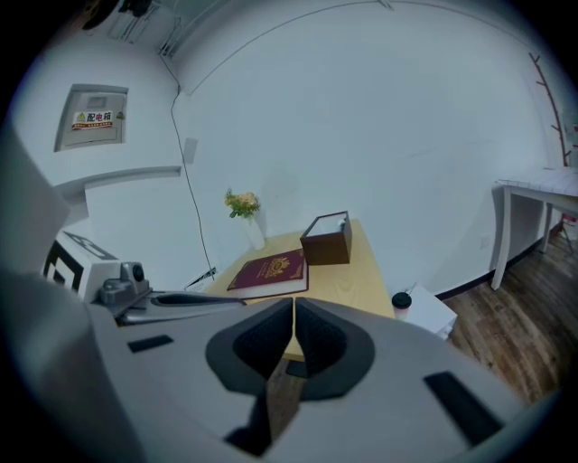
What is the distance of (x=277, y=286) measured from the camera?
1.036ft

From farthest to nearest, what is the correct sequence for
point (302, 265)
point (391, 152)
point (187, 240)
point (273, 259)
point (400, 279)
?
point (187, 240)
point (400, 279)
point (391, 152)
point (273, 259)
point (302, 265)

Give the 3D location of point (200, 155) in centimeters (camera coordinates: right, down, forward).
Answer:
(-69.8, -57.9, 85.6)

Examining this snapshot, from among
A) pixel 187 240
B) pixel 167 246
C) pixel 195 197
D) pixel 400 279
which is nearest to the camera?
pixel 400 279

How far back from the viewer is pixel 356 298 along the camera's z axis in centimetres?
24.1

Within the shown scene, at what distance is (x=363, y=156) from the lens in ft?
1.79

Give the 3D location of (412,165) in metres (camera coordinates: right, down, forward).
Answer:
(0.561, -0.299, 0.473)

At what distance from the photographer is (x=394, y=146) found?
0.48 meters

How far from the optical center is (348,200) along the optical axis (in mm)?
632

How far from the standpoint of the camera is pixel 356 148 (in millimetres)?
544

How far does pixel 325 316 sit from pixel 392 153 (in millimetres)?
733

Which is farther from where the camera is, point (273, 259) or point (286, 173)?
point (286, 173)

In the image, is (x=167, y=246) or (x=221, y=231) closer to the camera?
(x=167, y=246)

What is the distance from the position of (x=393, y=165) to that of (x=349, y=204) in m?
0.28

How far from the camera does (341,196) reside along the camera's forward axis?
2.092ft

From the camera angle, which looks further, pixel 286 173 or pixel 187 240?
pixel 187 240

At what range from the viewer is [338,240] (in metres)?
0.34

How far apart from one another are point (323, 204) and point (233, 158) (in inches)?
24.87

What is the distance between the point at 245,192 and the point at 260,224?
227mm

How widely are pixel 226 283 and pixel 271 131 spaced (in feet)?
2.55

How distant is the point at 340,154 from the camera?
576 millimetres

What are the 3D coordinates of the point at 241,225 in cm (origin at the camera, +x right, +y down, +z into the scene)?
(-33.7, -3.4, 89.9)

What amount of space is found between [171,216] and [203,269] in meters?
0.46
